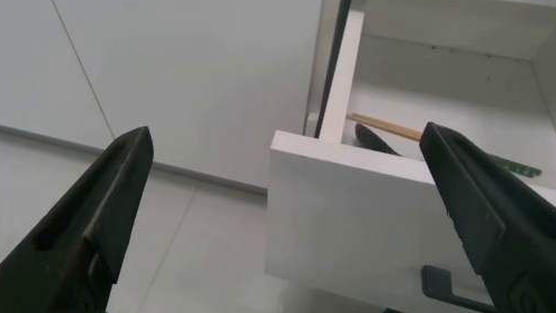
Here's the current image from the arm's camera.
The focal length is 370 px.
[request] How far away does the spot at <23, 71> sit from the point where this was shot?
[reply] 57.7 centimeters
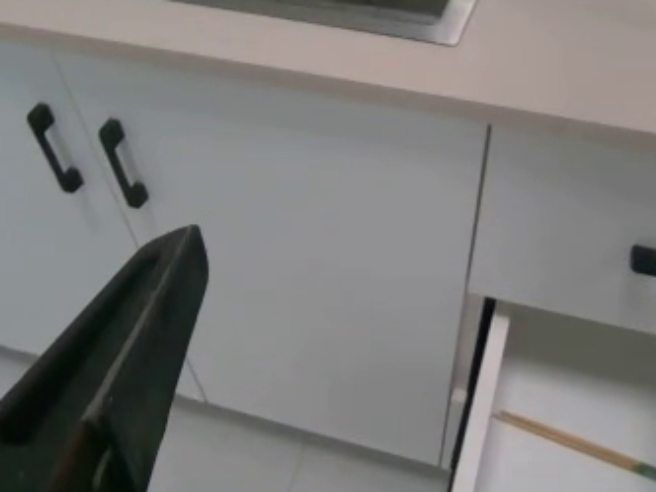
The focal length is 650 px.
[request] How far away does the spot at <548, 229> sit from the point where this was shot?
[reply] 50.9 centimeters
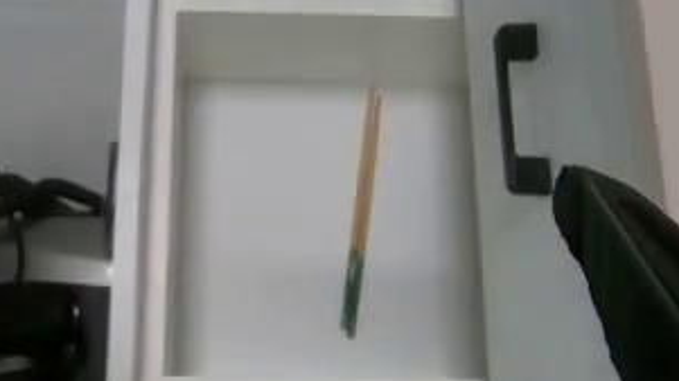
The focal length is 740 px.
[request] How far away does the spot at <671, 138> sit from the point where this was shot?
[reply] 27.0 centimeters
